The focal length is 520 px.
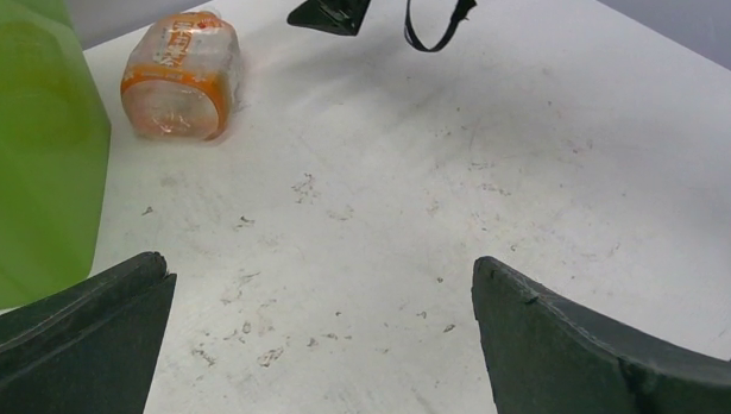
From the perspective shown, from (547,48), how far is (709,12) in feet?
0.712

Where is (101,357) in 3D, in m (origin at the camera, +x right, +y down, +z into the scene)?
(-0.055, 0.031, 0.104)

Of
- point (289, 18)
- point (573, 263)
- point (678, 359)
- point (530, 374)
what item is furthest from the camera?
point (289, 18)

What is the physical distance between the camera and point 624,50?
65.6 centimetres

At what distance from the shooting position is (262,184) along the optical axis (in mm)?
507

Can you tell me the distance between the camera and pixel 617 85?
2.021 feet

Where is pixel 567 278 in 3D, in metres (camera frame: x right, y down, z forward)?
(0.176, 0.063, 0.460)

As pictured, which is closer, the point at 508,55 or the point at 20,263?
the point at 20,263

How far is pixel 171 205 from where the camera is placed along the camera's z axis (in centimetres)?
48.8

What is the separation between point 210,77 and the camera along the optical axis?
19.86 inches

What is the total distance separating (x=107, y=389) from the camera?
0.106 metres

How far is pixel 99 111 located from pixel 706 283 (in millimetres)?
596

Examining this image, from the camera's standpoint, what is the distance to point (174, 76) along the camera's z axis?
1.615 ft

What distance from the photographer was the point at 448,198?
0.507m

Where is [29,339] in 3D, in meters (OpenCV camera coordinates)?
(-0.055, 0.022, 0.081)

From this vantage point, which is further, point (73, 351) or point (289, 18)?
point (289, 18)

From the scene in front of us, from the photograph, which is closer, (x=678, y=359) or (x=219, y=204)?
(x=678, y=359)

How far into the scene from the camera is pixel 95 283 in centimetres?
11.0

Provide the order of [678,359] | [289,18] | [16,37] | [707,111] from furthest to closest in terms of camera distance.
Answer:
[707,111] > [289,18] > [16,37] > [678,359]

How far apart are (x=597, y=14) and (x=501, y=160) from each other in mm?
314

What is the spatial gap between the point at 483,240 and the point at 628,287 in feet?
0.420

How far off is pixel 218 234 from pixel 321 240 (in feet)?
0.316

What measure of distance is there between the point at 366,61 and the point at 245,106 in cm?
16.1
